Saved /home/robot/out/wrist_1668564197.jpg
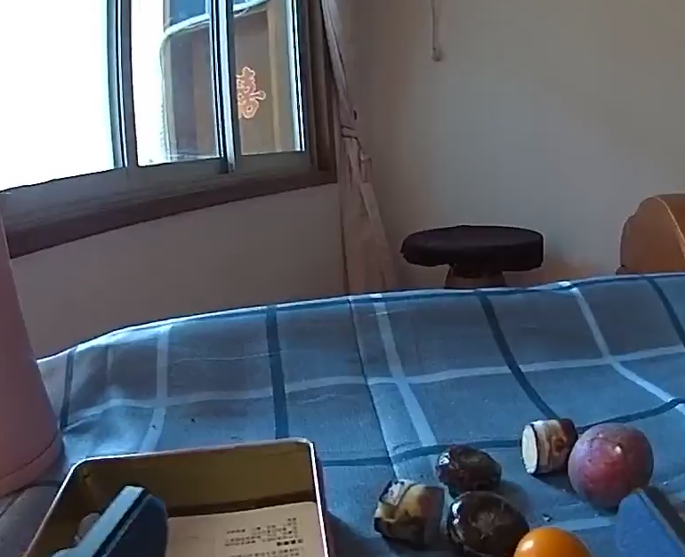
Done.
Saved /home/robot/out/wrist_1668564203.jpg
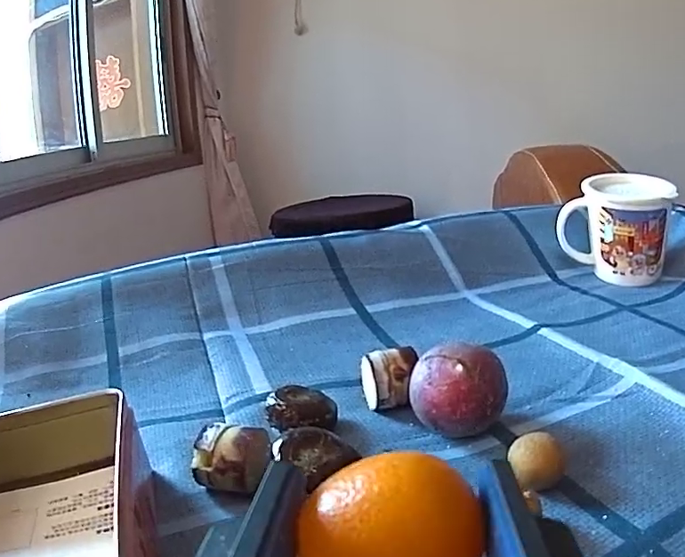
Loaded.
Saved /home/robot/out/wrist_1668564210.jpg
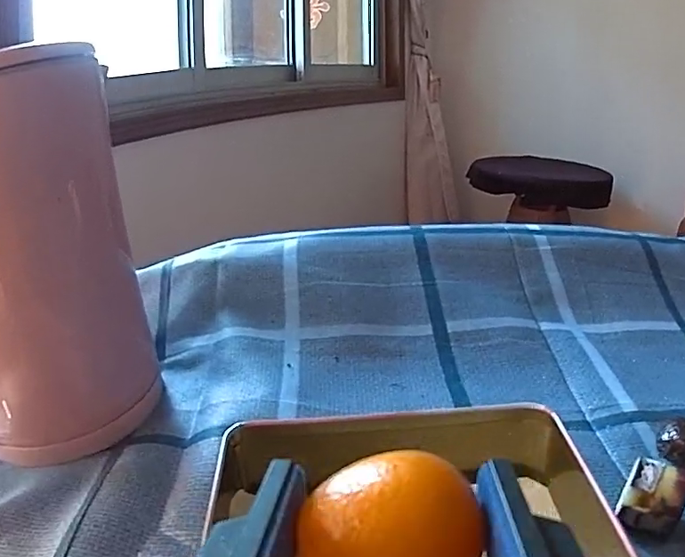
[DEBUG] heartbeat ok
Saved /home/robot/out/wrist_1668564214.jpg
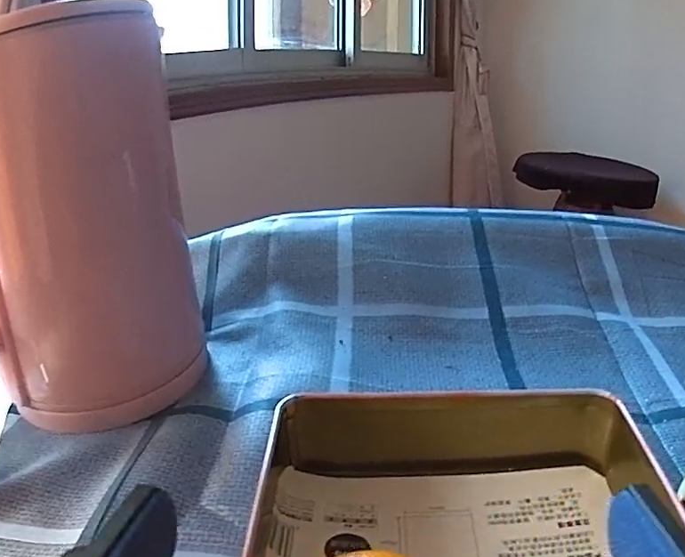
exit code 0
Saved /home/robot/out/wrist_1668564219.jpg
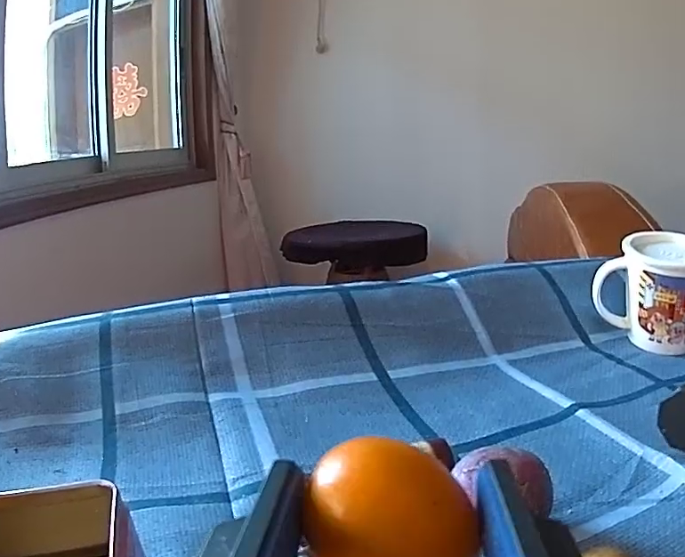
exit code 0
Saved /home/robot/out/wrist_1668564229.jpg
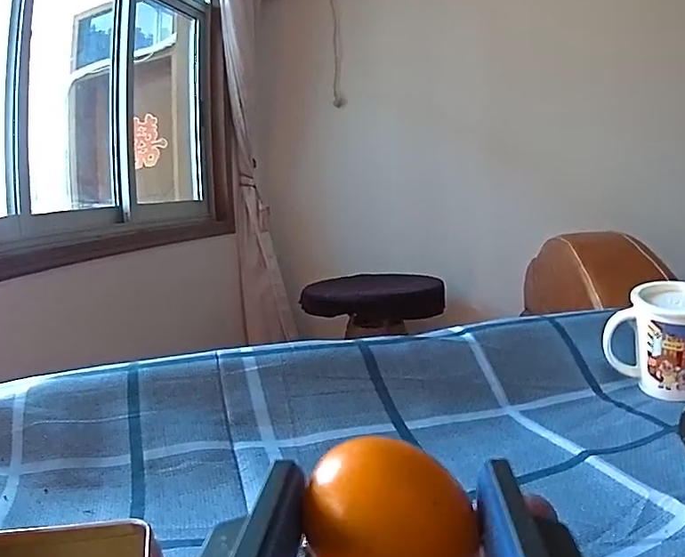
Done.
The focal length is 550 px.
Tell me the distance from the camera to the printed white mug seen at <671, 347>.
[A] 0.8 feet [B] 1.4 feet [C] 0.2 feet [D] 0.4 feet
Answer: [B]
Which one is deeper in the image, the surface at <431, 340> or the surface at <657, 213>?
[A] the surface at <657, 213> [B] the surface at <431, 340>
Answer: [A]
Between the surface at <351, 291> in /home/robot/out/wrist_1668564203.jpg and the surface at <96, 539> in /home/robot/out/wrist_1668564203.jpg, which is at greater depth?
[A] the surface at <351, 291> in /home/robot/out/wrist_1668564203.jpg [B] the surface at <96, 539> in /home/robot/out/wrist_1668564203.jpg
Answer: [A]
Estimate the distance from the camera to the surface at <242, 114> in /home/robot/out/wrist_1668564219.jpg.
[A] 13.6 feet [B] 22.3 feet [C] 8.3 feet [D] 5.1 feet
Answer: [C]
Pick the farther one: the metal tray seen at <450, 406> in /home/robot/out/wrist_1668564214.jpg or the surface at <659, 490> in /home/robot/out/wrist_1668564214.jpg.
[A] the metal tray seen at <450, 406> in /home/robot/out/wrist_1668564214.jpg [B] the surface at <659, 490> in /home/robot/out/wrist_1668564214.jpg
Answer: [A]
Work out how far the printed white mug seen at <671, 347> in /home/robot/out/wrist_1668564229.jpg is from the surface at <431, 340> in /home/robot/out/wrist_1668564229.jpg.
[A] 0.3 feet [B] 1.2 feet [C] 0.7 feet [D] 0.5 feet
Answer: [C]
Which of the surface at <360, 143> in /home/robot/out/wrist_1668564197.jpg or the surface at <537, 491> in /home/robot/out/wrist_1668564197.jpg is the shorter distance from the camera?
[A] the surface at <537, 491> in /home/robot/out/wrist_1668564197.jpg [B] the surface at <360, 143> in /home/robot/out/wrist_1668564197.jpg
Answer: [A]
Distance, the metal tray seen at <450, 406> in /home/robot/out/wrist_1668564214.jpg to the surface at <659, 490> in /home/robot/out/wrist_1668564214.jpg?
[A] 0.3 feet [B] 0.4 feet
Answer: [A]
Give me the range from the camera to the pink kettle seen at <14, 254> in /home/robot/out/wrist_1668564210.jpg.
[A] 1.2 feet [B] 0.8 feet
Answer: [B]
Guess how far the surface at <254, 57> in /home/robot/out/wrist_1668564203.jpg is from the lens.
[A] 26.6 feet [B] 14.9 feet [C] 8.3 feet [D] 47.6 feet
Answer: [C]
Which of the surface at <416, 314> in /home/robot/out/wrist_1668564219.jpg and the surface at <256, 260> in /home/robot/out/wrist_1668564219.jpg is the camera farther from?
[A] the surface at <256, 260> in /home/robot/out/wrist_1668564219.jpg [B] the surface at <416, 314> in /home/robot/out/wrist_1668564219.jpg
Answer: [A]
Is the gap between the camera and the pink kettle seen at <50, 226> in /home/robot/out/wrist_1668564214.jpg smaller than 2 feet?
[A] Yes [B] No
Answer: [A]
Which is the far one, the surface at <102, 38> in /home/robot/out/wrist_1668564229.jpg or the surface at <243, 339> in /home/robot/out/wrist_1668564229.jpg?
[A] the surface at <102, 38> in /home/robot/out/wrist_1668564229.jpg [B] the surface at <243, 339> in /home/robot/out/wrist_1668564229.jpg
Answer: [B]
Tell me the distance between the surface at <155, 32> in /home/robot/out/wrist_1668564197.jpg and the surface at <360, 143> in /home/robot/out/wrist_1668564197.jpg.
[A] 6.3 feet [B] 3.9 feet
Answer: [B]
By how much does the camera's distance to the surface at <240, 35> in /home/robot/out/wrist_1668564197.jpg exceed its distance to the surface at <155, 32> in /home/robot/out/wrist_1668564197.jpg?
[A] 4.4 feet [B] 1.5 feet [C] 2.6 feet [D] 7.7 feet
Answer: [B]
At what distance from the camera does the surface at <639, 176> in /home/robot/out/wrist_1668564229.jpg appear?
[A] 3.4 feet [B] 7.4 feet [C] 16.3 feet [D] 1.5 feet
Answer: [B]
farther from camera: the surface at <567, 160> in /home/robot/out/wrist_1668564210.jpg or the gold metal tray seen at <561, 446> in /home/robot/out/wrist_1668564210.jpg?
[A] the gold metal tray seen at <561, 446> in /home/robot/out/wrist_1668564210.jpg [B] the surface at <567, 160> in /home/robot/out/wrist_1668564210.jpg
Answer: [B]
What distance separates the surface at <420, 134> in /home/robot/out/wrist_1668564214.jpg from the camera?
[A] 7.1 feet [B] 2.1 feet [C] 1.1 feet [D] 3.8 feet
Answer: [A]
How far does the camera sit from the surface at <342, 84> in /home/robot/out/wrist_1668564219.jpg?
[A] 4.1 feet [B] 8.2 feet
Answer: [B]
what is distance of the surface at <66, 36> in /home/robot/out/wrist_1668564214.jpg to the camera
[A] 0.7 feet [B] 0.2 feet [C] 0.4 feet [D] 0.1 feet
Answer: [A]
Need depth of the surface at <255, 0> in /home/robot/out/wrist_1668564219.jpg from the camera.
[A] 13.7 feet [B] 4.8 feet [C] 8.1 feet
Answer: [C]
